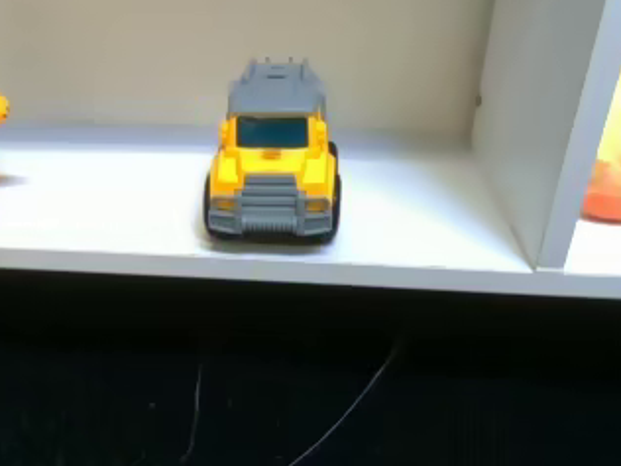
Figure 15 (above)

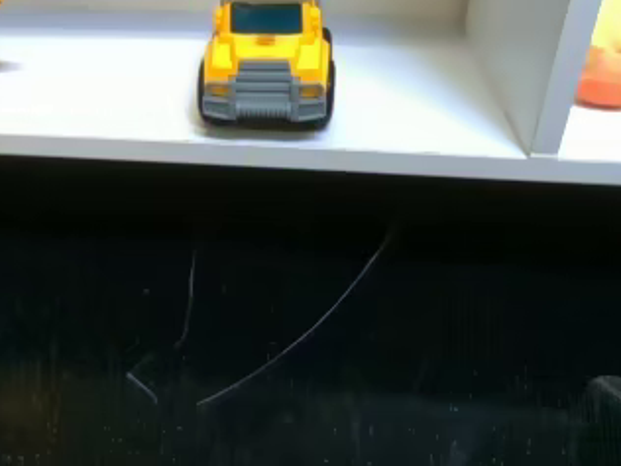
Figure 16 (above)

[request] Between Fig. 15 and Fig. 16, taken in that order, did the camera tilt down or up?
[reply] Down.
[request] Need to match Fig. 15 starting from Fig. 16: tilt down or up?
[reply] Up.
